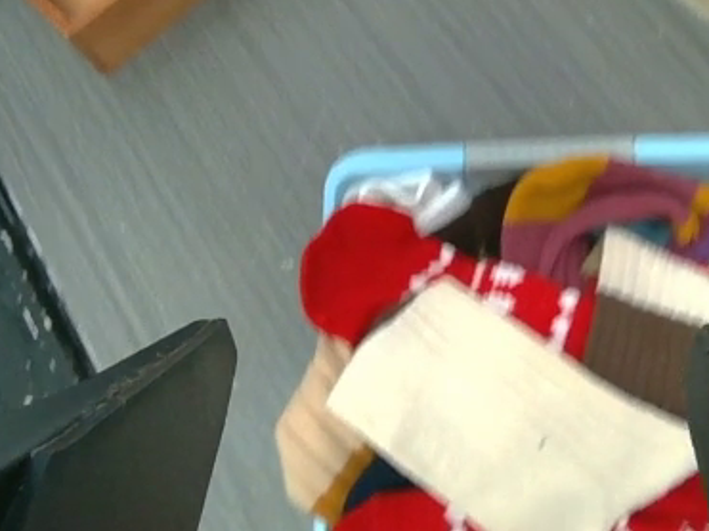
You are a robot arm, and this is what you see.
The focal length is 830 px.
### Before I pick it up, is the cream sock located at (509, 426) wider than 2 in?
yes

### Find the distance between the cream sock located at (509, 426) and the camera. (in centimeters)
32.7 cm

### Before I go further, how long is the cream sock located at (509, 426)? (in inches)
4.7 in

